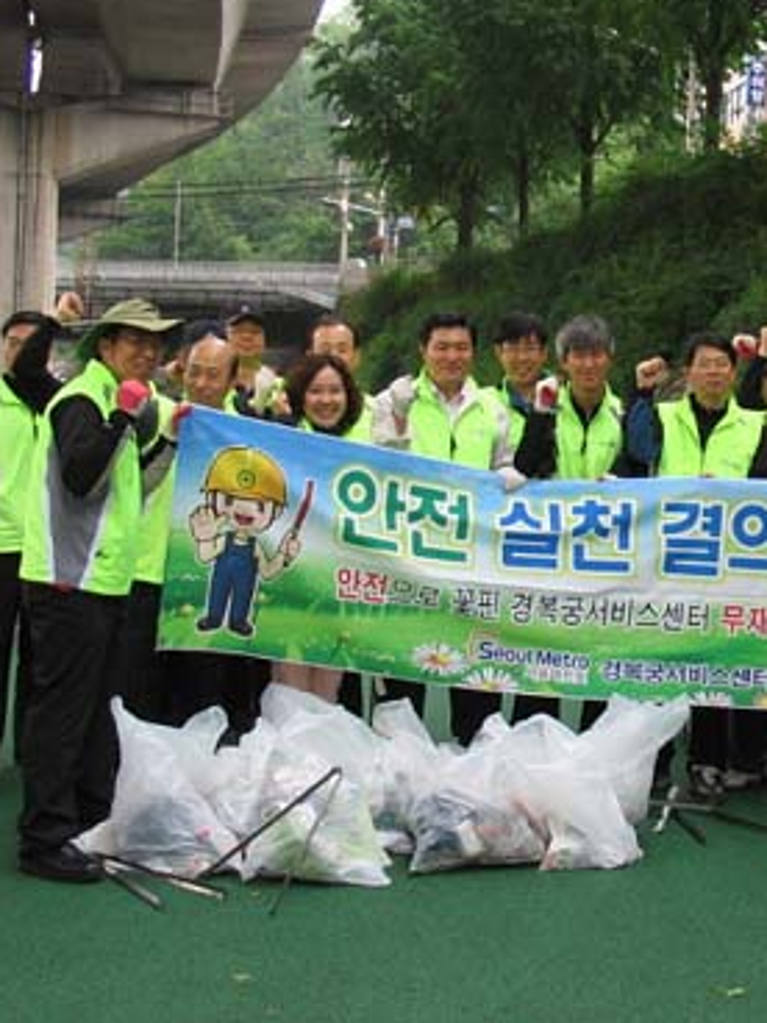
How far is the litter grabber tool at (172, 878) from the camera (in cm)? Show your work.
Opposite edges: (101, 860), (221, 889)
Physical span across the view ~ 38.4 cm
Span in pixels = sqrt((221 - 101)**2 + (889 - 860)**2) = 123 px
Focal length ~ 1490 px
Depth = focal length * physical span / span in pixels = 1490 * 38.4 / 123 = 465.2 cm
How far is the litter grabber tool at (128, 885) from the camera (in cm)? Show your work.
Opposite edges: (101, 863), (163, 904)
Physical span across the view ~ 22.4 cm
Span in pixels = sqrt((163 - 101)**2 + (904 - 863)**2) = 74 px
Depth = focal length * physical span / span in pixels = 1490 * 22.4 / 74 = 451.0 cm
